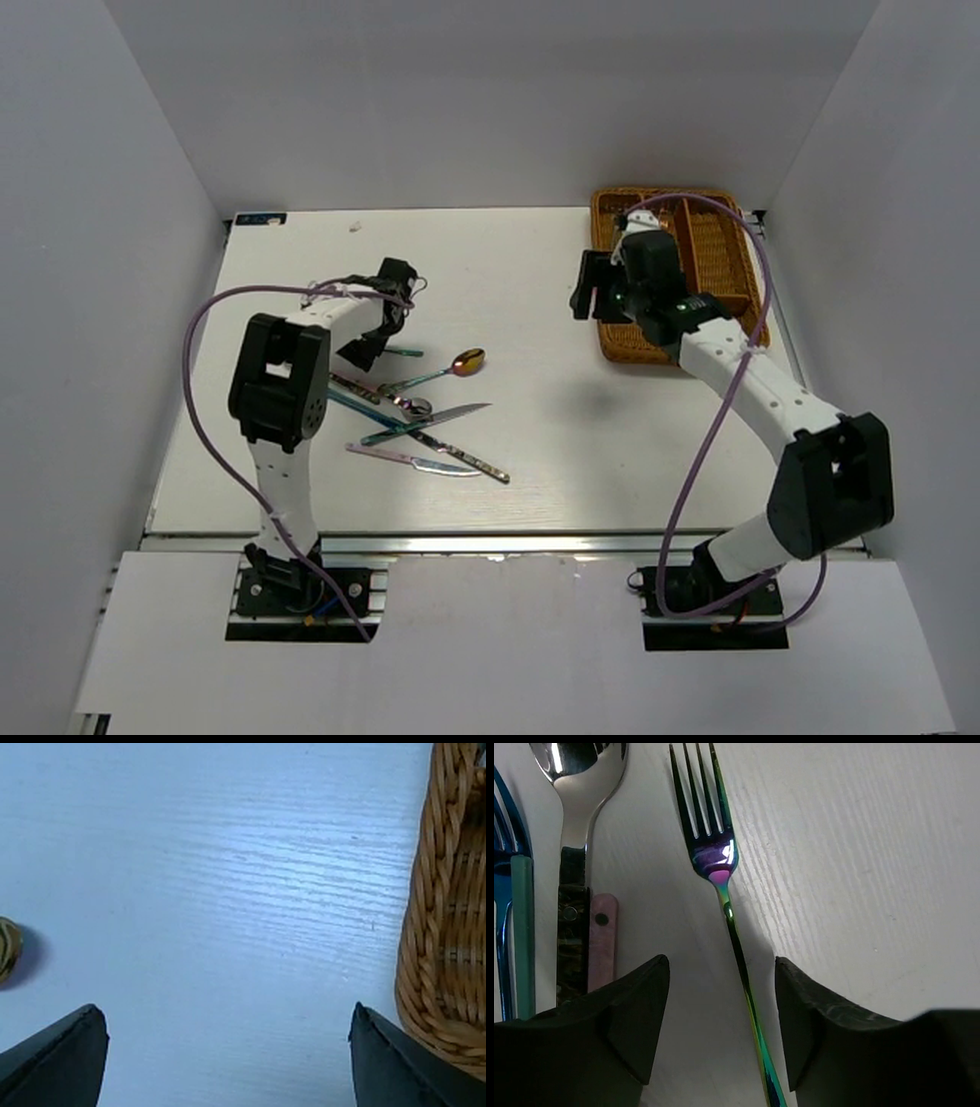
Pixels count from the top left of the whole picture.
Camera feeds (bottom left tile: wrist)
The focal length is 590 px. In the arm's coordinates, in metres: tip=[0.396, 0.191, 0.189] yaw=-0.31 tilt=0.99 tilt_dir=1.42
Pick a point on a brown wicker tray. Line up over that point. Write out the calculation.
Brown wicker tray: at (441, 886)
Going straight down, the gripper lands at: (320, 1013)
Gap right in the picture ≈ 0.060 m
Gap up in the picture ≈ 0.056 m
Picture right, in the arm's axes = (cos(yaw), sin(yaw)) = (cos(-0.31), sin(-0.31)) = (0.952, -0.305)
Picture up, in the arm's axes = (-sin(yaw), cos(yaw)) = (0.305, 0.952)
Move = gap right × picture right + gap up × picture up = 0.060 × (0.952, -0.305) + 0.056 × (0.305, 0.952) = (0.074, 0.035) m
New position = tip + move = (0.396, 0.191) + (0.074, 0.035) = (0.470, 0.226) m
Distance to move = √(0.074² + 0.035²) = 0.082 m
Lined up before moving (within 0.02 m)? 0.082 ≥ 0.02, so no
